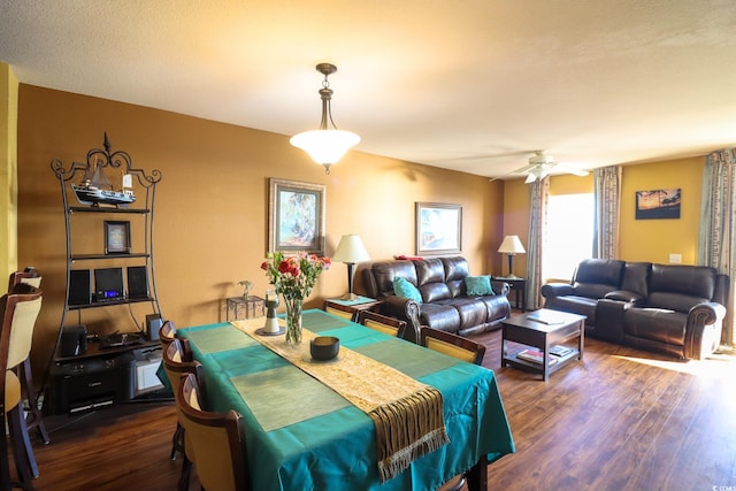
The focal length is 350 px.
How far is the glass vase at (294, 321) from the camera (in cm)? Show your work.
Opposite edges: (294, 298), (294, 344)
Actual span ≈ 26.9 cm
Apparent span = 344 − 298 = 46 px
Distance from the camera = focal length × actual span ÷ apparent span = 350 × 26.9 ÷ 46 = 204.7 cm
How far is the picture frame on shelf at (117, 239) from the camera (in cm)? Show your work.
Opposite edges: (117, 220), (117, 254)
Actual span ≈ 27.9 cm
Apparent span = 254 − 220 = 34 px
Distance from the camera = focal length × actual span ÷ apparent span = 350 × 27.9 ÷ 34 = 287.2 cm
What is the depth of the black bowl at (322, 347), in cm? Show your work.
Opposite edges: (309, 348), (339, 348)
Actual span ≈ 15.2 cm
Apparent span = 339 − 309 = 30 px
Distance from the camera = focal length × actual span ÷ apparent span = 350 × 15.2 ÷ 30 = 177.3 cm
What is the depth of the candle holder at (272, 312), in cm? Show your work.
Opposite edges: (267, 289), (274, 335)
Actual span ≈ 29.3 cm
Apparent span = √((274 − 267)² + (335 − 289)²) = 47 px
Distance from the camera = focal length × actual span ÷ apparent span = 350 × 29.3 ÷ 47 = 218.2 cm
